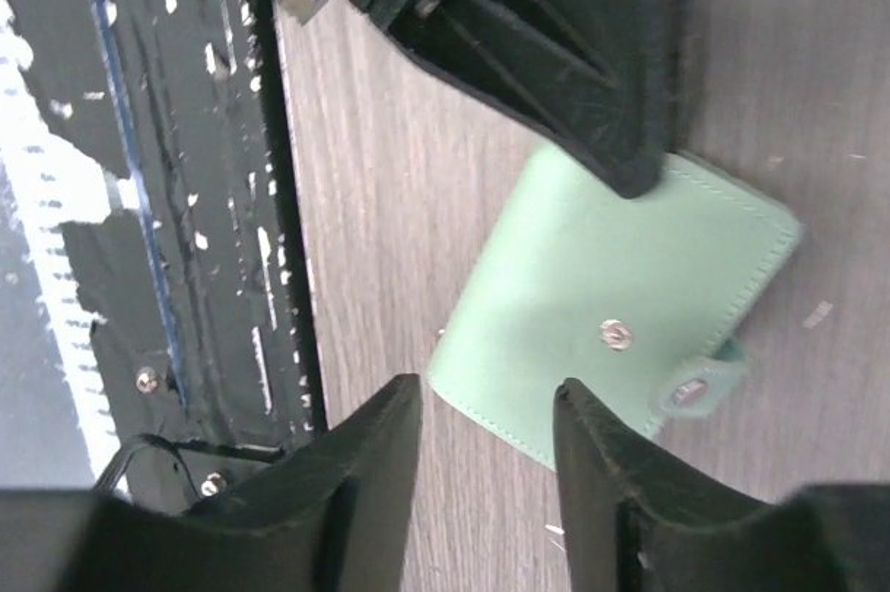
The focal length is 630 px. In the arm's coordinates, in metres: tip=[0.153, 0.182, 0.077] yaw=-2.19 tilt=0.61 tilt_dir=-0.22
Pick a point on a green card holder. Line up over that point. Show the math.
Green card holder: pixel (613, 289)
Spot straight below the gripper: (530, 320)
Error right in the image ≈ 0.026 m
Error up in the image ≈ 0.014 m
Image right, in the arm's axes = (cos(yaw), sin(yaw)) = (cos(-2.19), sin(-2.19)) = (-0.580, -0.814)
Image up, in the arm's axes = (-sin(yaw), cos(yaw)) = (0.814, -0.580)
Move = error right × image right + error up × image up = 0.026 × (-0.580, -0.814) + 0.014 × (0.814, -0.580) = (-0.004, -0.029) m
Goal = tip + move = (0.153, 0.182) + (-0.004, -0.029) = (0.149, 0.153) m
Distance to move = √((-0.004)² + (-0.029)²) = 0.029 m
Lined up to begin with (within 0.02 m)? 0.029 ≥ 0.02, so no
